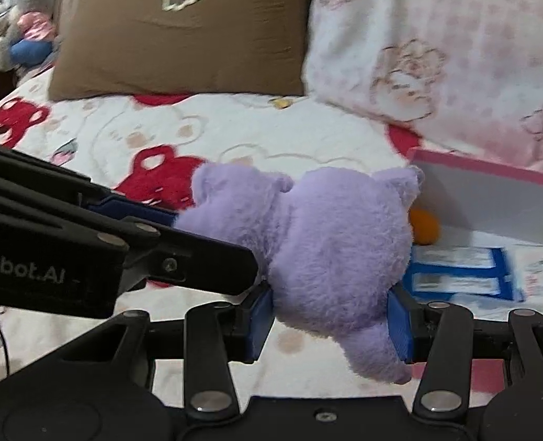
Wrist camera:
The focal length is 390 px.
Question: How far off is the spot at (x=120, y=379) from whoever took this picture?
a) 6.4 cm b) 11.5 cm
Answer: a)

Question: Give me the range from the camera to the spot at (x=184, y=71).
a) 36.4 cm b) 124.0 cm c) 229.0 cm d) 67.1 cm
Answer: d)

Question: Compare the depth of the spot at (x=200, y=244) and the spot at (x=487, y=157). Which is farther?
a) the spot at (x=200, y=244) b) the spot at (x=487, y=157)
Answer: b)

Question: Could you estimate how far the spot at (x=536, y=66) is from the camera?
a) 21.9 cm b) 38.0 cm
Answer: b)

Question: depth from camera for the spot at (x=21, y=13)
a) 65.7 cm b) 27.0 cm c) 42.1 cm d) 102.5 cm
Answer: d)

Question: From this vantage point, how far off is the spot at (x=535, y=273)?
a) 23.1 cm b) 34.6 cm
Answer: b)

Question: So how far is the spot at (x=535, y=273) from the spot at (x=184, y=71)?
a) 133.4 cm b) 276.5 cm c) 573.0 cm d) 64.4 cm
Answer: d)

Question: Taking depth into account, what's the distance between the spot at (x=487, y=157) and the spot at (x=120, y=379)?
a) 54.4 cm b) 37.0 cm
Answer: a)

